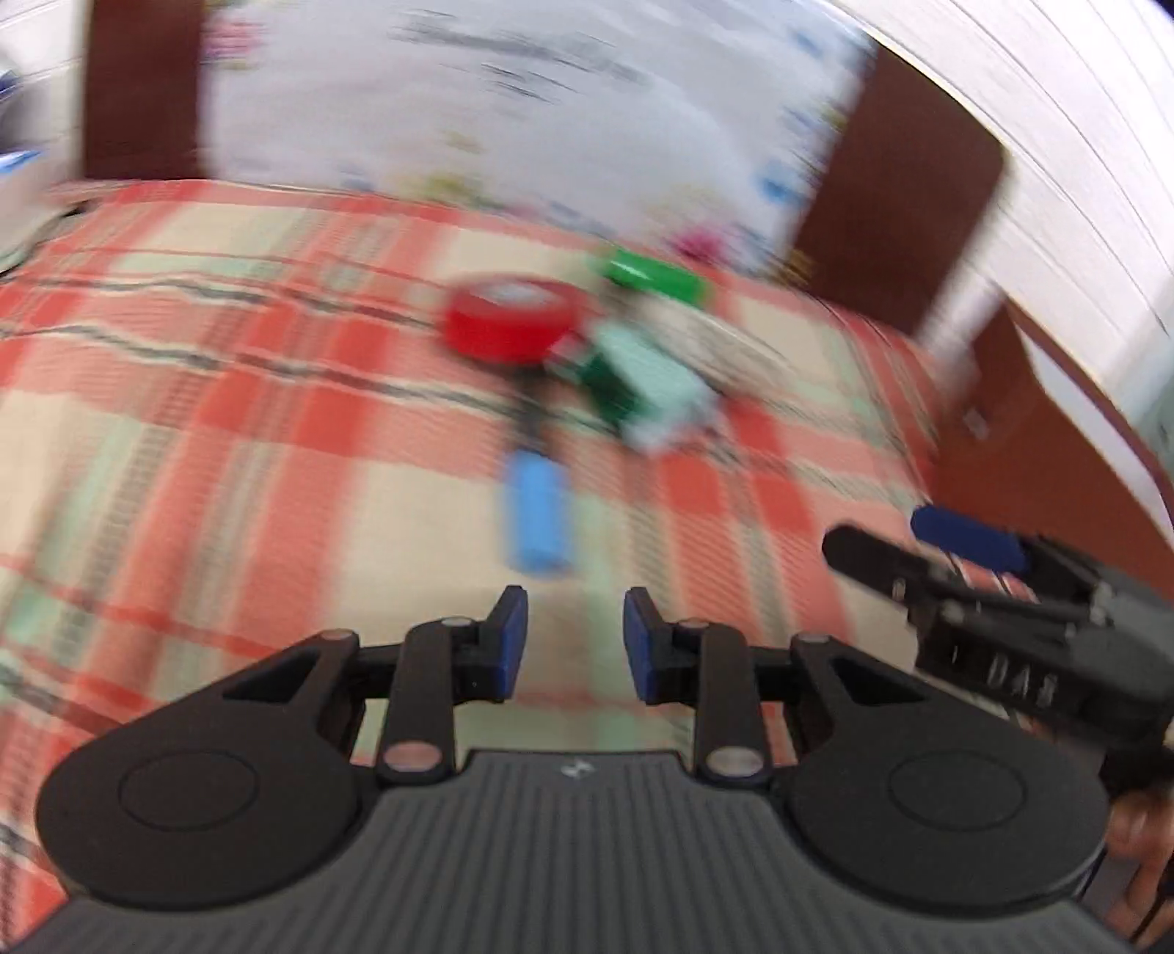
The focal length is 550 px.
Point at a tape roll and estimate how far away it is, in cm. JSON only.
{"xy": [499, 319], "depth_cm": 21.9}
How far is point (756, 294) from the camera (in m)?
0.38
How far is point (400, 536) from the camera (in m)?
0.17
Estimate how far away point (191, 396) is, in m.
0.18
